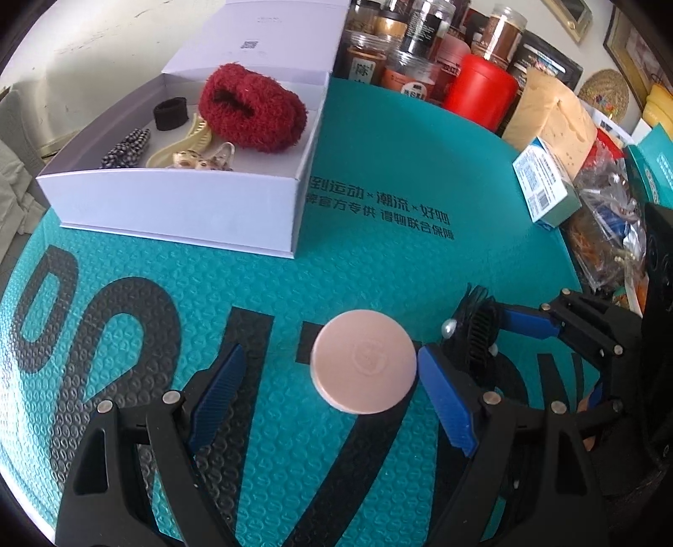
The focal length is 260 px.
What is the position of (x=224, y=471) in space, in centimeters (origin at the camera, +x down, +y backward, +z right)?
(9.7, -9.1, -5.2)

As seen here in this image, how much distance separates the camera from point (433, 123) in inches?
12.04

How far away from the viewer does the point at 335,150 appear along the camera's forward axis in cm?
24.3

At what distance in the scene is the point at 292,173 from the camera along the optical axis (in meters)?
0.209

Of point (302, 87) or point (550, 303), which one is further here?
point (302, 87)

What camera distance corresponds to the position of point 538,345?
164 millimetres

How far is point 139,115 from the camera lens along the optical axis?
20.8 centimetres

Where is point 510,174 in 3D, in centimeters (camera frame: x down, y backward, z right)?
(-15.1, -31.6, 27.9)

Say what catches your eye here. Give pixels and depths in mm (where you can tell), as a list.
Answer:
- black hair tie [170,112]
- teal mat [379,177]: 231 mm
- red fluffy scrunchie [253,110]: 176 mm
- pink round case [364,365]: 114 mm

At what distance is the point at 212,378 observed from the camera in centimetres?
8.3

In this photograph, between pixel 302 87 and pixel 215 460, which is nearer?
pixel 215 460

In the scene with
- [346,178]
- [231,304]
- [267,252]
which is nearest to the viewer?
[231,304]

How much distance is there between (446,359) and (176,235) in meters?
0.174

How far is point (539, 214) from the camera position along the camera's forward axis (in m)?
0.261

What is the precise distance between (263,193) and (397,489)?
0.170 meters

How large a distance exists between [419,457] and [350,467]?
39 mm

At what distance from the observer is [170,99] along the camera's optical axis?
0.722 feet

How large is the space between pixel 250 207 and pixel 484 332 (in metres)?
0.148
